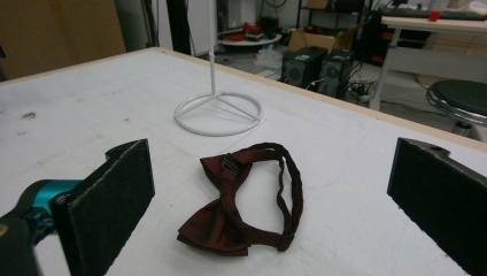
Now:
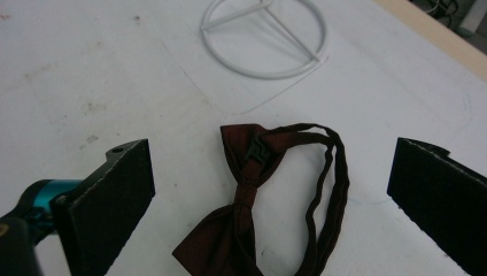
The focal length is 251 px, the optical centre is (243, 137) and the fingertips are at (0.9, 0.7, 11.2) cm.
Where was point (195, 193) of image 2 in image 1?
[188, 207]
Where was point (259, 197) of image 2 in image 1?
[238, 198]
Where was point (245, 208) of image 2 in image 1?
[229, 196]
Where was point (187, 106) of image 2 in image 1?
[172, 158]
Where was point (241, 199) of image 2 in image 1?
[225, 192]
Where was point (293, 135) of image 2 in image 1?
[252, 152]
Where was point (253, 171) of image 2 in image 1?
[229, 175]
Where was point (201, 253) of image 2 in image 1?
[201, 230]
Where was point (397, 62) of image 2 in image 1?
[311, 114]
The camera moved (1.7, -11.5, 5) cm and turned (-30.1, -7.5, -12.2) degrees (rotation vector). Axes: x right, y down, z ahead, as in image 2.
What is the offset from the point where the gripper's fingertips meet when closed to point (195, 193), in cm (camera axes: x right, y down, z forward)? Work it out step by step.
Match in image 1: (188, 207)
Lens distortion: small
Corrected for the turn = (188, 207) rotated by (30.1, 7.5, 12.2) degrees = (223, 63)
Shift in y = 63 - 193 = -130 px
Pixels from centre = 63 - 137 = -74 px
Depth = (focal length * move down - pixels from centre * move ahead) / shift = (251 * (-11.5) - (-74) * 5) / (-130) = (-2886.5 - (-370)) / (-130) = -2516.5 / (-130) = 19.4 cm
Right of the camera = (x - centre x) * depth / focal length = (195 - 243) * 19.4 / 251 = -3.7 cm
Down from the camera = (y - centre y) * depth / focal length = (193 - 137) * 19.4 / 251 = 4.3 cm
Offset = (right, down, depth) - fingertips = (-3.7, 4.3, 19.4) - (0.9, 0.7, 11.2) = (-4.6, 3.6, 8.2) cm
If I closed now, would that point be between the fingertips? no
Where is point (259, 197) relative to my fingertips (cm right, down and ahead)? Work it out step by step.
Match in image 1: (238, 198)
Lens distortion: small
Corrected for the turn = (238, 198) rotated by (30.1, 7.5, 12.2) degrees = (273, 65)
Shift in y = 65 - 197 = -132 px
Pixels from centre = 65 - 137 = -72 px
Depth = (focal length * move down - pixels from centre * move ahead) / shift = (251 * (-11.5) - (-72) * 5) / (-132) = (-2886.5 - (-360)) / (-132) = -2526.5 / (-132) = 19.1 cm
Right of the camera = (x - centre x) * depth / focal length = (259 - 243) * 19.1 / 251 = 1.2 cm
Down from the camera = (y - centre y) * depth / focal length = (197 - 137) * 19.1 / 251 = 4.6 cm
Offset = (right, down, depth) - fingertips = (1.2, 4.6, 19.1) - (0.9, 0.7, 11.2) = (0.3, 3.9, 7.9) cm
If I closed now, would that point be between the fingertips? no
